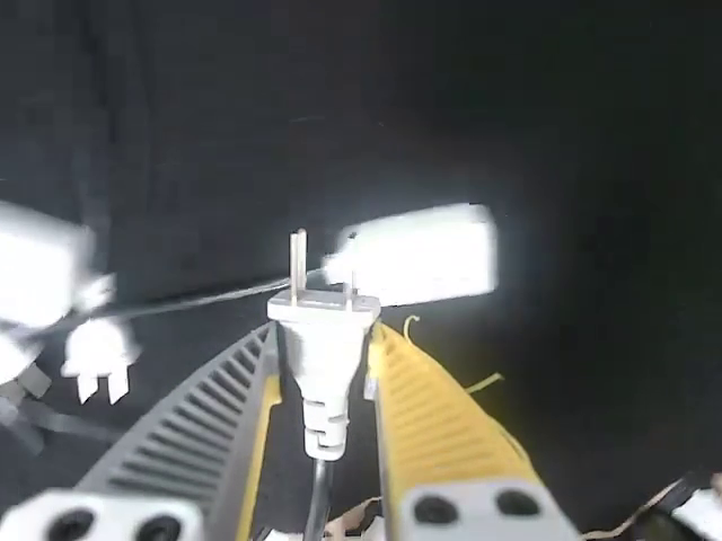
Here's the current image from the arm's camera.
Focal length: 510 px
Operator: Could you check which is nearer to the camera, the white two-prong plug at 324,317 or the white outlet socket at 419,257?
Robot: The white two-prong plug.
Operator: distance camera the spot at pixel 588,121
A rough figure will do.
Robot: Approximately 18 cm.
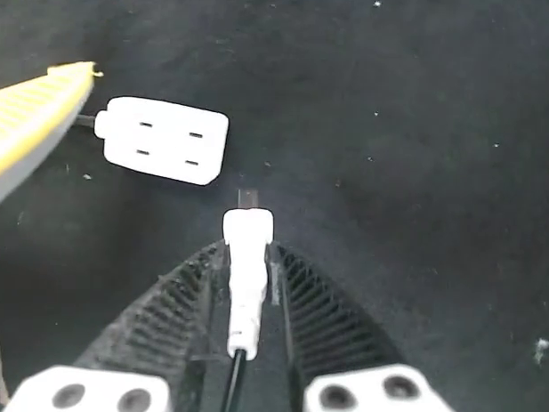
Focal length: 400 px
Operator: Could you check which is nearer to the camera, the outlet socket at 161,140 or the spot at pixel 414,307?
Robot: The outlet socket at 161,140.
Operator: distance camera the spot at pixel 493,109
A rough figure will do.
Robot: Approximately 18 cm.
